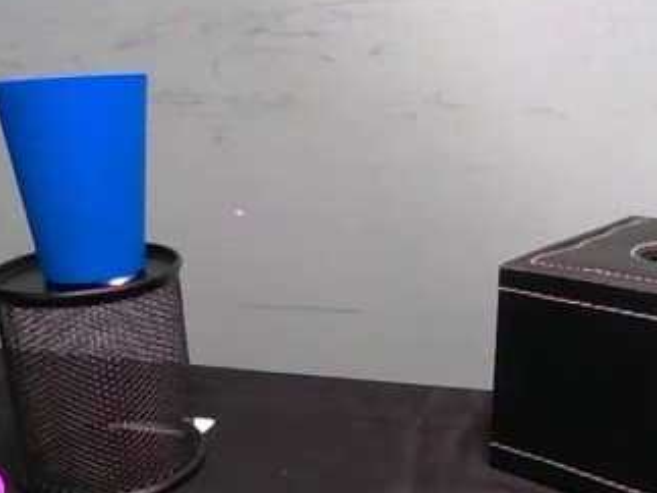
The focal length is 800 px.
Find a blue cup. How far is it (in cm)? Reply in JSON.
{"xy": [72, 127], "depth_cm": 30.7}
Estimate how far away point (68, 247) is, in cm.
33.0
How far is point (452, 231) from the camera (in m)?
0.698
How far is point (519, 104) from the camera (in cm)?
64.3
